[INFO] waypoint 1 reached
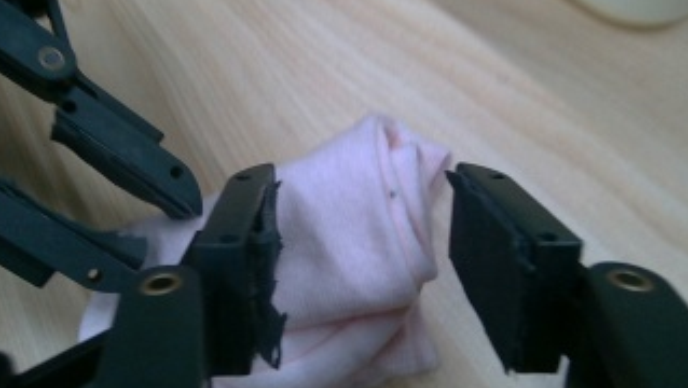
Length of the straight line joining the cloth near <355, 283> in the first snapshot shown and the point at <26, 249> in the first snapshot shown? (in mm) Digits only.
70
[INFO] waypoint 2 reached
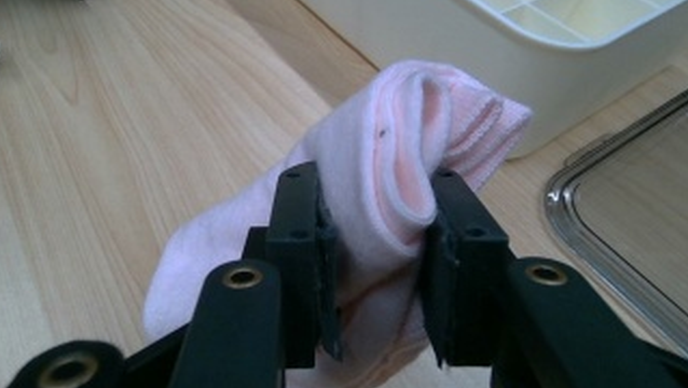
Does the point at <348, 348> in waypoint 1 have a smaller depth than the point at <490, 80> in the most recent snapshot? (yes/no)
yes
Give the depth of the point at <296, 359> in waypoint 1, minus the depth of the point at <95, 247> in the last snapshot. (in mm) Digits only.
-82
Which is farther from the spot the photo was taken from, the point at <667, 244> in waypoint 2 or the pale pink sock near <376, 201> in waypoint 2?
point at <667, 244> in waypoint 2
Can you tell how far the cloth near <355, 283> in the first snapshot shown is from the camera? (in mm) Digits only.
103
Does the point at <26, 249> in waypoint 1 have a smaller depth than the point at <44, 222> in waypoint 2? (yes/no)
yes
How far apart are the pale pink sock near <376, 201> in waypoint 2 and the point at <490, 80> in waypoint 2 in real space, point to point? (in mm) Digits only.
142
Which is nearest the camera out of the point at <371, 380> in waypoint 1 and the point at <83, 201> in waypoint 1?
point at <371, 380> in waypoint 1
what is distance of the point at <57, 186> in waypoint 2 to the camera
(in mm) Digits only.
208
